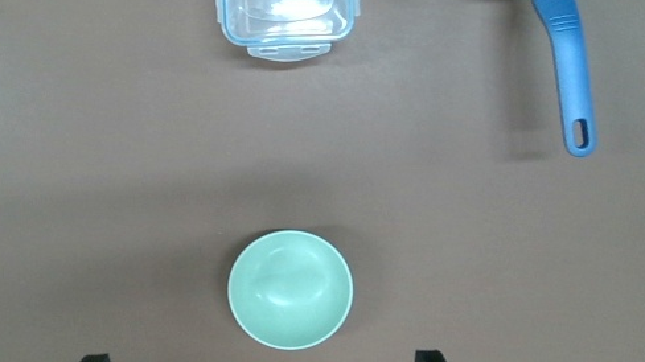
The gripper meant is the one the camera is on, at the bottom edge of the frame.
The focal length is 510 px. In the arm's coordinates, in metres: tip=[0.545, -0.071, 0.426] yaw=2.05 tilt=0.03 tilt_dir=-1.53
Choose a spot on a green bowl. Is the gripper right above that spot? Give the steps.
Green bowl: pixel (290, 288)
Going straight down, the gripper lands at: (293, 188)
Error right in the image ≈ -0.005 m
Error up in the image ≈ -0.117 m
Image right, in the arm's axes = (cos(yaw), sin(yaw)) = (cos(2.05), sin(2.05)) = (-0.461, 0.887)
Image up, in the arm's axes = (-sin(yaw), cos(yaw)) = (-0.887, -0.461)
Move = error right × image right + error up × image up = -0.005 × (-0.461, 0.887) + (-0.117) × (-0.887, -0.461) = (0.106, 0.050) m
Target = tip + move = (0.545, -0.071) + (0.106, 0.050) = (0.651, -0.021) m
Length of the move = √(0.106² + 0.050²) = 0.117 m
Lined up (within 0.02 m)? 0.117 ≥ 0.02, so no
